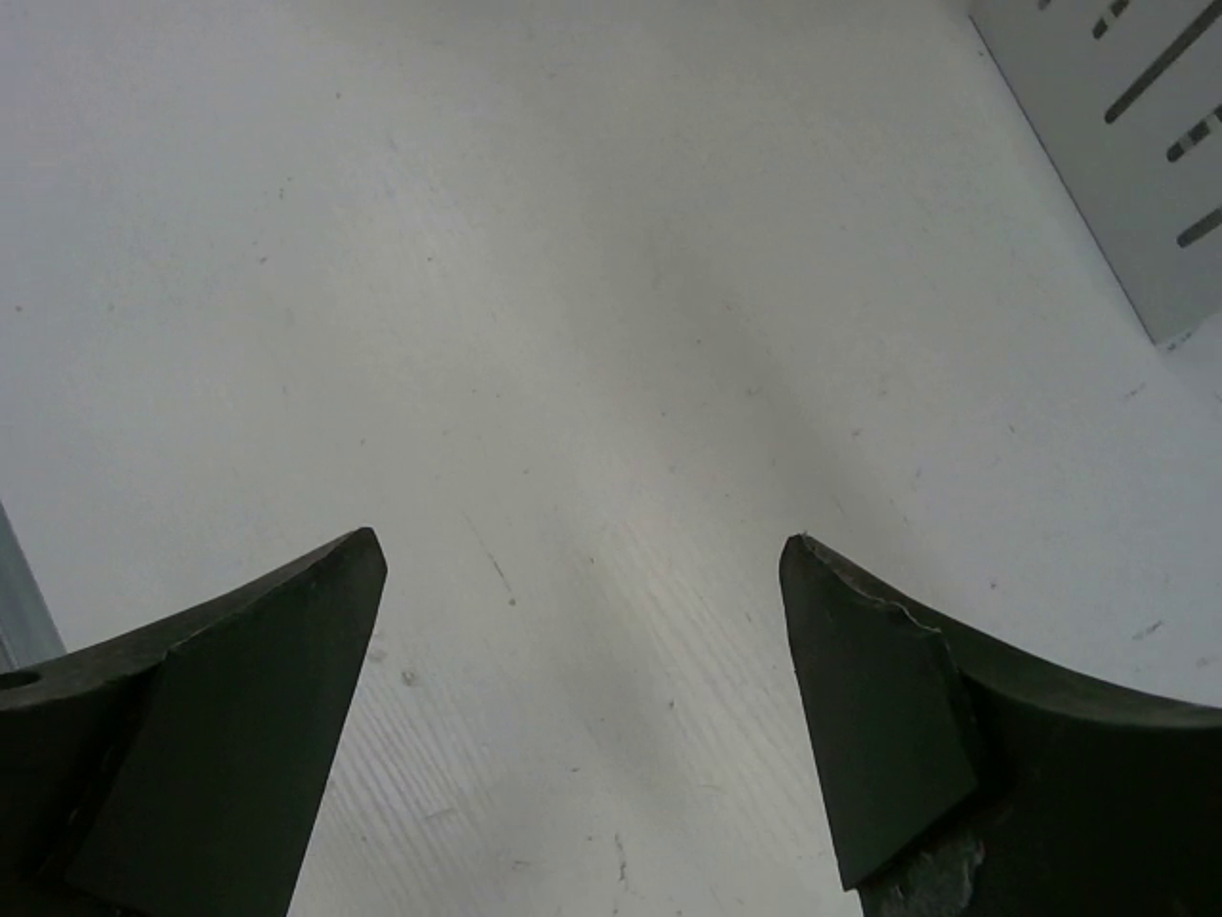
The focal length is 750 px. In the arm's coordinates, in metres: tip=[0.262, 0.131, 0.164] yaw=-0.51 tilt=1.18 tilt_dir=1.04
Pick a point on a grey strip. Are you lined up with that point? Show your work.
Grey strip: pixel (27, 629)
Where the gripper would land, going straight down: (571, 620)
Gap right in the image: about -0.208 m
Gap up in the image: about -0.007 m
Image right, in the arm's axes = (cos(yaw), sin(yaw)) = (cos(-0.51), sin(-0.51)) = (0.873, -0.488)
Image up, in the arm's axes = (-sin(yaw), cos(yaw)) = (0.488, 0.873)
Move = gap right * image right + gap up * image up = -0.208 * (0.873, -0.488) + (-0.007) * (0.488, 0.873) = (-0.185, 0.095) m
Target = tip + move = (0.262, 0.131) + (-0.185, 0.095) = (0.077, 0.226) m
Distance to move = sqrt((-0.185)^2 + 0.095^2) = 0.208 m
Lined up (within 0.02 m)? 0.208 >= 0.02, so no
